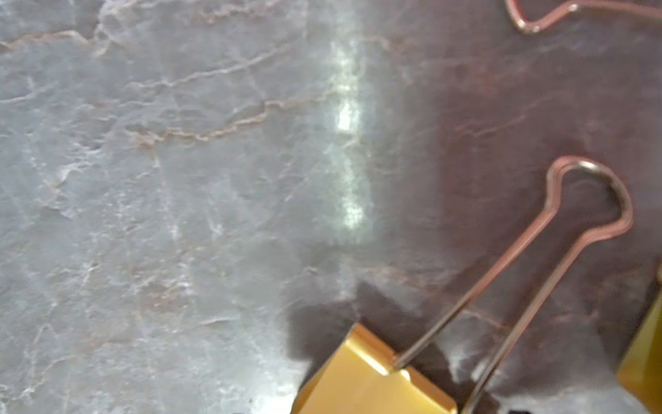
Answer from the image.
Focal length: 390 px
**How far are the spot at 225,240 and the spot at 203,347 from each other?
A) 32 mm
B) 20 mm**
A

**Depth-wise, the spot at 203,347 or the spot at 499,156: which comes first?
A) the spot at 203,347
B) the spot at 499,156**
B

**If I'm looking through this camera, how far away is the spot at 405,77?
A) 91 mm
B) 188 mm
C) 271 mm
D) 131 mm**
A

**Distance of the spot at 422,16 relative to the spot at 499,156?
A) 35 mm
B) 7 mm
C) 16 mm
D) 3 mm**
A

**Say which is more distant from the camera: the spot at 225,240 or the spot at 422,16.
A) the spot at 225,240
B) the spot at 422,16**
A

